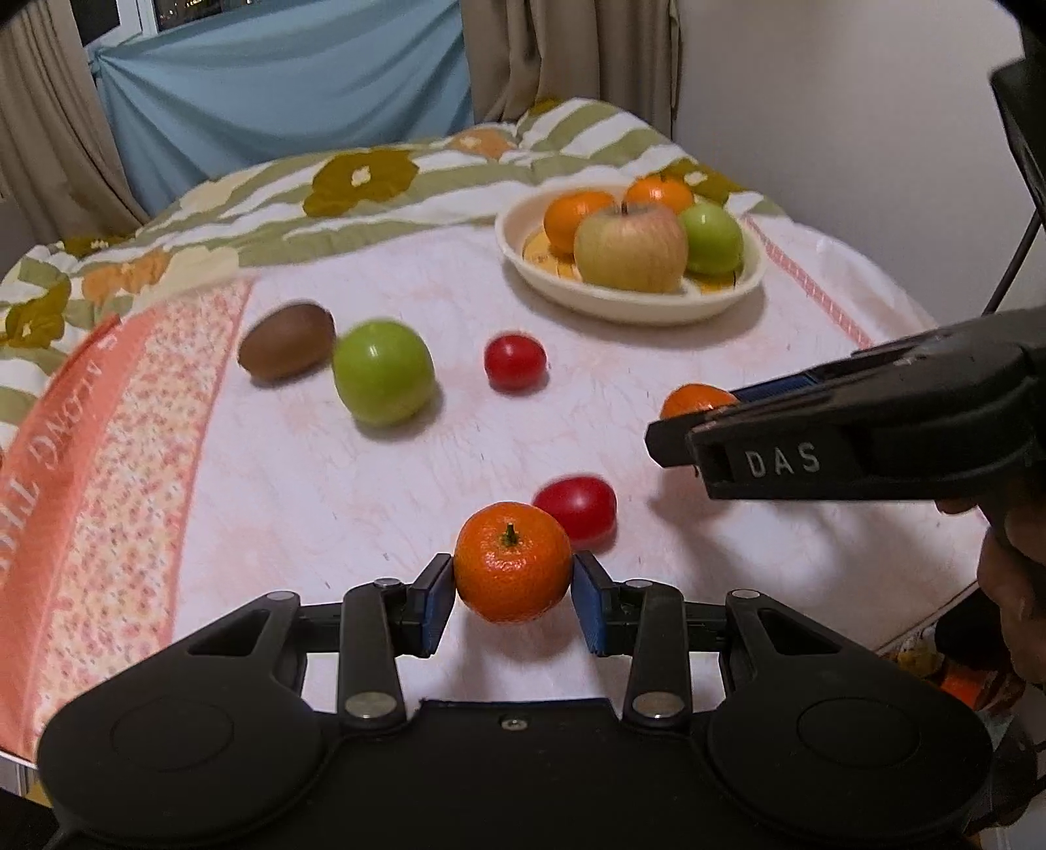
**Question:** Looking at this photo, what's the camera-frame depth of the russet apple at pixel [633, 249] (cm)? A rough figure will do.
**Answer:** It's roughly 25 cm from the lens.

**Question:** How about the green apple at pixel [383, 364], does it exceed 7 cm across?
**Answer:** No.

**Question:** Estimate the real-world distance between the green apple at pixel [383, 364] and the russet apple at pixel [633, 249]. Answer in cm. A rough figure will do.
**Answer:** Best guess: 15 cm.

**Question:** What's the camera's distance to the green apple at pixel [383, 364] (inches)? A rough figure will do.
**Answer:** It's roughly 9 in from the lens.

